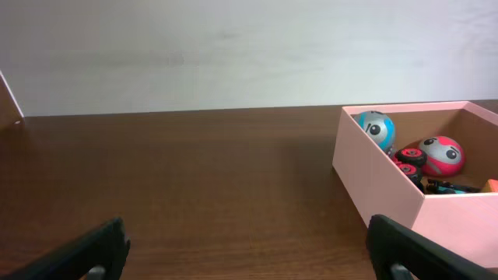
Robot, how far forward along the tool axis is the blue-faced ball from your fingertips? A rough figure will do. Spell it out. Two hundred twenty-seven millimetres.
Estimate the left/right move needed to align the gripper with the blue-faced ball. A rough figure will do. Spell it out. One hundred sixty-one millimetres right.
